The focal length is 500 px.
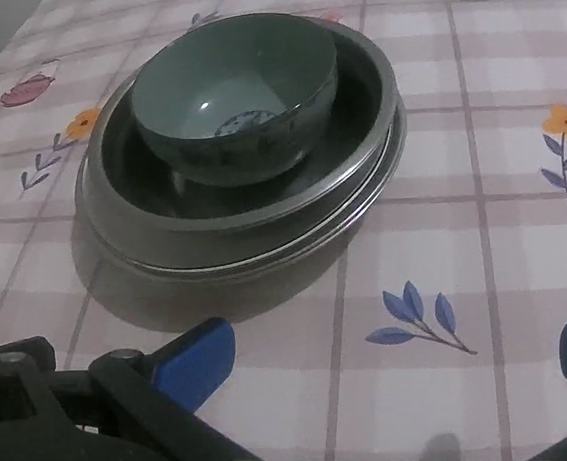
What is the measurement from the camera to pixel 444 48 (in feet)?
1.149

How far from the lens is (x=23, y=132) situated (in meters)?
0.418

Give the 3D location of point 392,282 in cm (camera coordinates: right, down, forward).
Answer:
(5.2, 2.5, 24.3)

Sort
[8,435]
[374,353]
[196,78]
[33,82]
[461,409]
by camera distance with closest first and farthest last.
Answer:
[8,435] < [461,409] < [374,353] < [196,78] < [33,82]

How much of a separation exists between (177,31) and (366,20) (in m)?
0.182

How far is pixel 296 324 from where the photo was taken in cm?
24.2

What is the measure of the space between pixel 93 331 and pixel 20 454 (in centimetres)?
22.2

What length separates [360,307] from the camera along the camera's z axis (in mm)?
239

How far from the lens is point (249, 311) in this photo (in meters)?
0.253

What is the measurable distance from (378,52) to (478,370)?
171mm

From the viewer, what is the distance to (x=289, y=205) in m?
0.212

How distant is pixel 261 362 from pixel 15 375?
6.43 inches

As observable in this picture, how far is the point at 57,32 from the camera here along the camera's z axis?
0.545 m

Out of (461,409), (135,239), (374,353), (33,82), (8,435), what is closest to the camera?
(8,435)

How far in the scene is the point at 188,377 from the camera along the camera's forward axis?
10.7 cm

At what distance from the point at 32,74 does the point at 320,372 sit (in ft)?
1.491

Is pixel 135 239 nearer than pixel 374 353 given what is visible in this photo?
No

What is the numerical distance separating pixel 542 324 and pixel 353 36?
0.608 feet

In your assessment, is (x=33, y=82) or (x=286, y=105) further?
(x=33, y=82)

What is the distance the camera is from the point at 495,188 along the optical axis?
0.261 m

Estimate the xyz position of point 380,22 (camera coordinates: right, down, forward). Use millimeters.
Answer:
(75, -170, 390)

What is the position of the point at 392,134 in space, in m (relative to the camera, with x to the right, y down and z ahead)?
(0.053, -0.047, 0.245)

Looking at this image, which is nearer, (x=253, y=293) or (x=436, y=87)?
(x=253, y=293)
